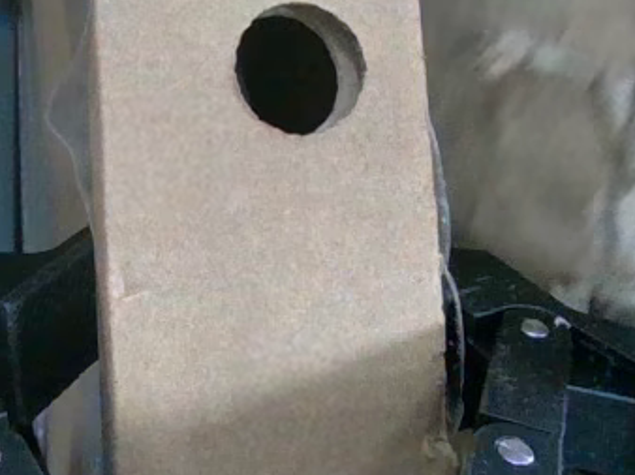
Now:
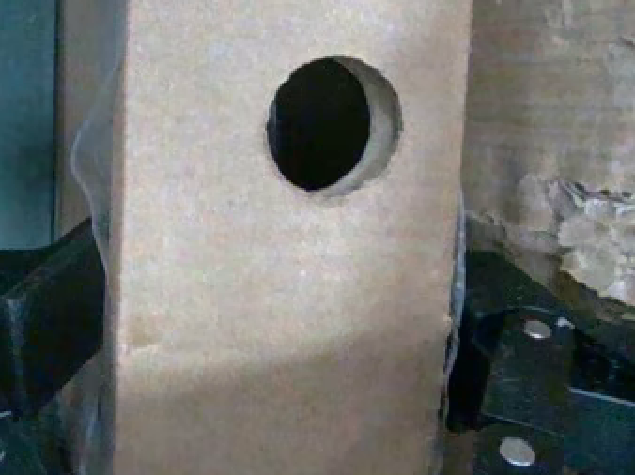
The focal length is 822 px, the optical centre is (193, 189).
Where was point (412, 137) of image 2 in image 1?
moved
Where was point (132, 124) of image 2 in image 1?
moved
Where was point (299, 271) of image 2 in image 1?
moved
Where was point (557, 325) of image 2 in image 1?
on the gripper
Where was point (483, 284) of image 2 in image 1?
on the gripper
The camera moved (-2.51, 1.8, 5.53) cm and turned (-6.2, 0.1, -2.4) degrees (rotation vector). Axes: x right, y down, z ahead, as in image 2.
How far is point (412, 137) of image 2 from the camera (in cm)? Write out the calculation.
Match in image 1: it moved, so can't triangulate
Depth by eye ≈ 11.8 cm
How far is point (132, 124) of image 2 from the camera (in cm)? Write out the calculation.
Match in image 1: it moved, so can't triangulate
Depth by eye ≈ 11.1 cm
